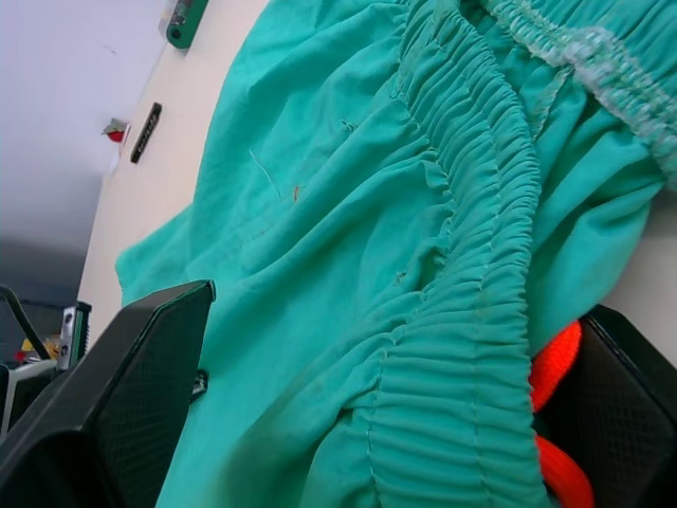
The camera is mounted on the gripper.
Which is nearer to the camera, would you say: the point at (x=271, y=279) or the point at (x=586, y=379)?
It's the point at (x=586, y=379).

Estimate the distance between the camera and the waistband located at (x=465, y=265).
Its depth is about 7.6cm.

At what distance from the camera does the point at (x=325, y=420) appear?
It's roughly 8.4cm from the lens.

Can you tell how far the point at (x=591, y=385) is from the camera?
It's about 6.9cm away.

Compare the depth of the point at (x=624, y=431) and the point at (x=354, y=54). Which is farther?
It would be the point at (x=354, y=54).

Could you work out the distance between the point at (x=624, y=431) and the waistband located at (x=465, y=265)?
About 3.5cm.

